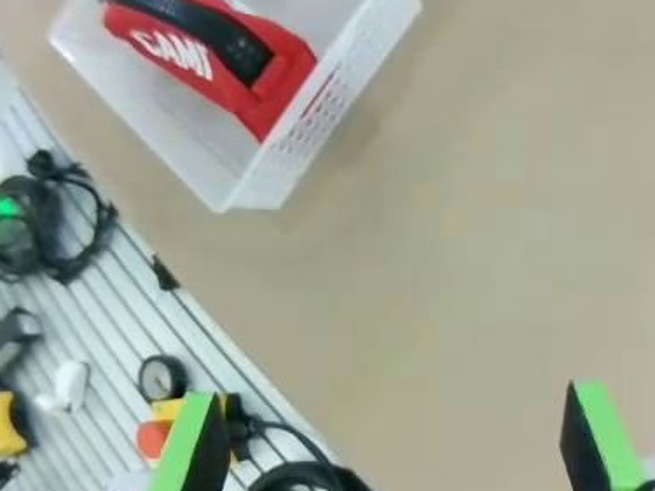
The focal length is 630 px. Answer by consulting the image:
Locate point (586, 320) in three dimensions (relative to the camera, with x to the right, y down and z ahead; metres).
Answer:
(0.161, 0.048, 0.374)

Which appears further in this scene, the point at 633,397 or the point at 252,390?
the point at 252,390

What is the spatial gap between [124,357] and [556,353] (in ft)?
1.74

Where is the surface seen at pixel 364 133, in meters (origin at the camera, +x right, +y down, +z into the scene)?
(0.026, -0.082, 0.460)

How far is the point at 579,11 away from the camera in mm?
392

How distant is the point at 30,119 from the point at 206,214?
1.709 ft

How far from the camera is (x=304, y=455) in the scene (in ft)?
2.00

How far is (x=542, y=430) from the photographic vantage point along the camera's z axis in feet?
1.25

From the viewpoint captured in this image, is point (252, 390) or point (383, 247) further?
point (252, 390)

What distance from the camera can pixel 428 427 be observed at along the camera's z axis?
415mm

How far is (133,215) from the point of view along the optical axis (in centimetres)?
56.0

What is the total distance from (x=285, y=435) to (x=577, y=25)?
462 mm

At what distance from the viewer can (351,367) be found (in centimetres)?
44.6

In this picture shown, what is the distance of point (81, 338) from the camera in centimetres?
77.2

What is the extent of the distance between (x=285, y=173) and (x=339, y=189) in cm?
4.1

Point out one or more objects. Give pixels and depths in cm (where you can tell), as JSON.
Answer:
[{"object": "pouch", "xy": [203, 44], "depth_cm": 41.4}, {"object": "stop button", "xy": [152, 439]}]

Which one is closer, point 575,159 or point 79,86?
point 575,159

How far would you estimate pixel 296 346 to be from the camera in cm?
46.9
